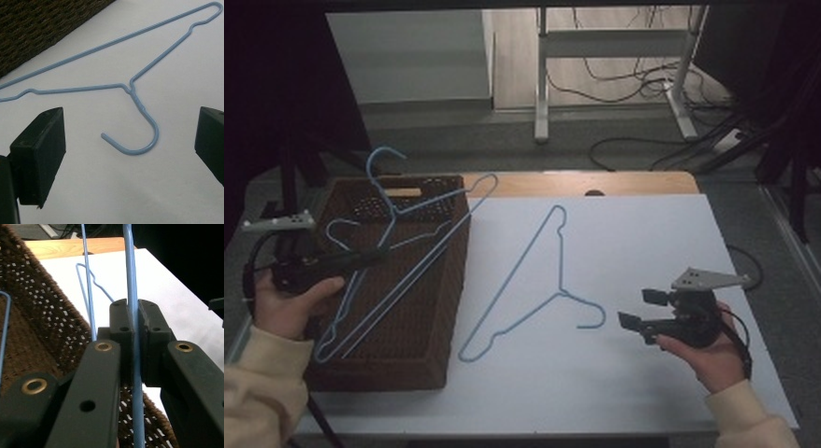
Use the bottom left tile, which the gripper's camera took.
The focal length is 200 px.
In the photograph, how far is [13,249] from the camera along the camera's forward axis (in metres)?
0.29

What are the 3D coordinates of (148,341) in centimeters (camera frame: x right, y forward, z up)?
(1.5, 8.5, -0.2)

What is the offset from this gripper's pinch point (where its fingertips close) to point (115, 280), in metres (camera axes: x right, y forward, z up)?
(0.000, 0.425, 0.141)

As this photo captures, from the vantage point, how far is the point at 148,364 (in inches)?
3.44

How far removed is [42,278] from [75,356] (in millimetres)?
109

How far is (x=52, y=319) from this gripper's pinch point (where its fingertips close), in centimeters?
19.4

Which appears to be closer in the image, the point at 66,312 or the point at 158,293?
the point at 66,312

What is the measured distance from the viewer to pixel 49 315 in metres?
0.28

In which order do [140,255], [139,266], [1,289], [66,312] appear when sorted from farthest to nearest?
[140,255], [139,266], [1,289], [66,312]

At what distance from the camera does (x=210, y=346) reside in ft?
1.73

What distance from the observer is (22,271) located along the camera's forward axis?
293 mm

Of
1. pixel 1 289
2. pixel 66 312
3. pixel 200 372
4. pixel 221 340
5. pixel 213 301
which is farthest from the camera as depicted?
pixel 221 340

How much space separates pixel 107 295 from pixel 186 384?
43.1 cm

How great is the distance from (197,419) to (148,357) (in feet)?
0.12

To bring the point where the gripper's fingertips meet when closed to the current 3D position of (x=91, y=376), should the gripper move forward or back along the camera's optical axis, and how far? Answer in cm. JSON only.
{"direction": "back", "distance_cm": 4.5}

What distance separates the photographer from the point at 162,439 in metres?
0.20

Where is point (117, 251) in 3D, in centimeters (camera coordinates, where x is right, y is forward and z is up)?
(1.8, 68.3, 28.6)

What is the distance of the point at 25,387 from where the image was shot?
6.2 cm

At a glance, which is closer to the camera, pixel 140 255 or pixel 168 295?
pixel 168 295

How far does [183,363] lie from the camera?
0.224ft

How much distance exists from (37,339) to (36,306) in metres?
0.06

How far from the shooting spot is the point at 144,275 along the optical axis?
0.61m

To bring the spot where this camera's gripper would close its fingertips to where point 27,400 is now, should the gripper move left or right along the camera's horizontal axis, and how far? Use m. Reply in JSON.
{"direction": "left", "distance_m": 0.032}

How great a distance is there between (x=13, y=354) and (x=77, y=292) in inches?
7.90

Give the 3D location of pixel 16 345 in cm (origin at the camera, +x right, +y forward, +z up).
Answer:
(-14.3, 30.8, -1.5)

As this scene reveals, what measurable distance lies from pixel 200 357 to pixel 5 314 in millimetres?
335

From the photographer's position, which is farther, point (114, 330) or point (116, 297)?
point (116, 297)
